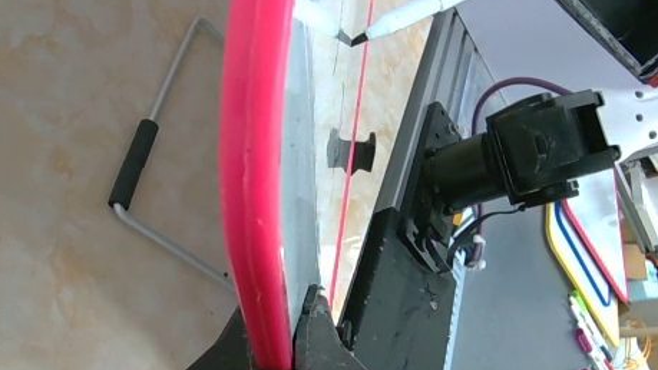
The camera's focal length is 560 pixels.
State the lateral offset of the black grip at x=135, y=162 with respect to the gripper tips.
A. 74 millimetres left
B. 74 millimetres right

A

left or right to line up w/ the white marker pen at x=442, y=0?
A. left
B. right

B

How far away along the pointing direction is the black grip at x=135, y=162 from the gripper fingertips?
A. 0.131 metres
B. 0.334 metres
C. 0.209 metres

A

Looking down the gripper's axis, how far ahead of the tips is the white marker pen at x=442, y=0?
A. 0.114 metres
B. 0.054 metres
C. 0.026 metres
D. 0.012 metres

A

